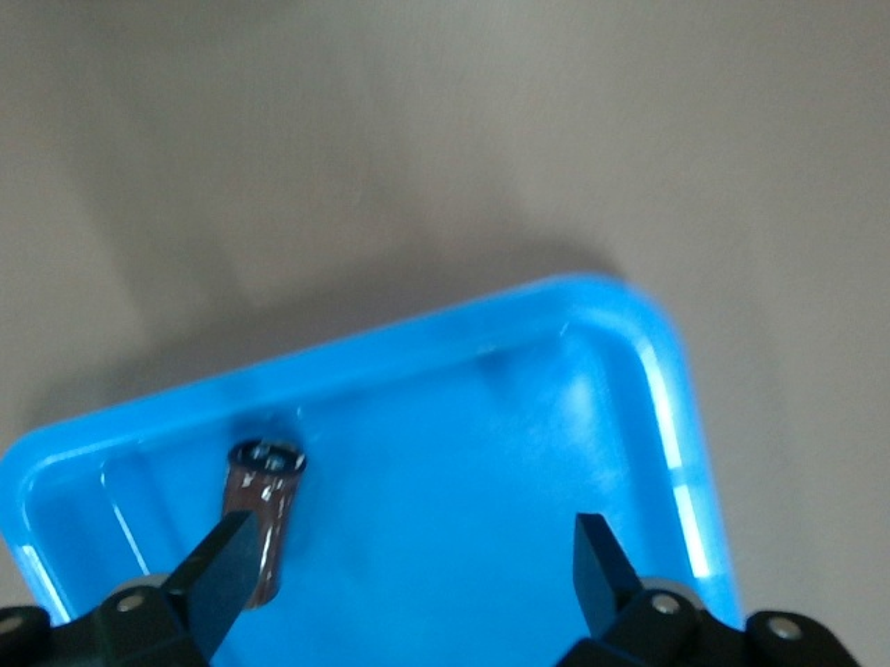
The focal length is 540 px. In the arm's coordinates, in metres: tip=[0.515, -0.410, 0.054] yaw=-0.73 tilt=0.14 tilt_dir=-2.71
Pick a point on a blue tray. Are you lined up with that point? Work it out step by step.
Blue tray: pixel (459, 431)
Where the gripper would land: (431, 462)
Error right in the image ~ 0.012 m
Error up in the image ~ 0.013 m
Image right, in the arm's axes = (cos(yaw), sin(yaw)) = (cos(-0.73), sin(-0.73)) = (0.745, -0.667)
Image up, in the arm's axes = (-sin(yaw), cos(yaw)) = (0.667, 0.745)
Move = error right * image right + error up * image up = 0.012 * (0.745, -0.667) + 0.013 * (0.667, 0.745) = (0.018, 0.002) m
New position = tip + move = (0.515, -0.410) + (0.018, 0.002) = (0.533, -0.408) m
Length of the move = sqrt(0.018**2 + 0.002**2) = 0.018 m
Lined up (within 0.02 m)? 0.018 < 0.02, so yes
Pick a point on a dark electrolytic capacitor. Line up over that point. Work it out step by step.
Dark electrolytic capacitor: pixel (264, 466)
Where the gripper would land: (431, 462)
Error right in the image ~ -0.062 m
Error up in the image ~ 0.006 m
Image right, in the arm's axes = (cos(yaw), sin(yaw)) = (cos(-0.73), sin(-0.73)) = (0.745, -0.667)
Image up, in the arm's axes = (-sin(yaw), cos(yaw)) = (0.667, 0.745)
Move = error right * image right + error up * image up = -0.062 * (0.745, -0.667) + 0.006 * (0.667, 0.745) = (-0.042, 0.046) m
New position = tip + move = (0.515, -0.410) + (-0.042, 0.046) = (0.473, -0.364) m
Length of the move = sqrt((-0.042)**2 + 0.046**2) = 0.062 m
Lined up before moving (within 0.02 m)? 0.062 >= 0.02, so no
